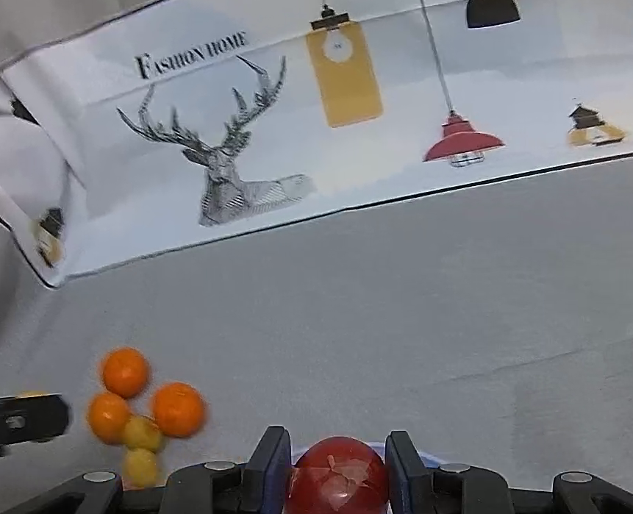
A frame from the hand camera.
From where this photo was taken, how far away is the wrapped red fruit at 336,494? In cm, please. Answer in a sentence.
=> As far as I can tell, the wrapped red fruit at 336,494 is 12.3 cm from the camera.
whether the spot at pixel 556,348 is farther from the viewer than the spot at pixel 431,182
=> no
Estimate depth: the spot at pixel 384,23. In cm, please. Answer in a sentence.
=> The z-distance from the camera to the spot at pixel 384,23 is 54.3 cm.
